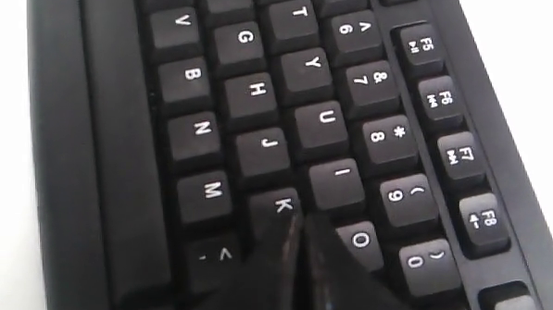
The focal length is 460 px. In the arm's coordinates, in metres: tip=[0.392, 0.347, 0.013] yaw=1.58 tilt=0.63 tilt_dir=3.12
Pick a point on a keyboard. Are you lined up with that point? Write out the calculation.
Keyboard: at (225, 85)
Where the gripper would land if lowered straight down: (300, 271)
Offset right in the picture ≈ -0.023 m
Offset up in the picture ≈ 0.055 m
Picture right, in the arm's axes = (cos(yaw), sin(yaw)) = (cos(1.58), sin(1.58)) = (-0.009, 1.000)
Picture up, in the arm's axes = (-sin(yaw), cos(yaw)) = (-1.000, -0.009)
Move = offset right * picture right + offset up * picture up = -0.023 * (-0.009, 1.000) + 0.055 * (-1.000, -0.009) = (-0.055, -0.023) m
Goal = tip + move = (0.392, 0.347) + (-0.055, -0.023) = (0.337, 0.324) m
Length of the move = sqrt((-0.055)^2 + (-0.023)^2) = 0.060 m
Lined up (within 0.02 m)? 0.060 >= 0.02, so no
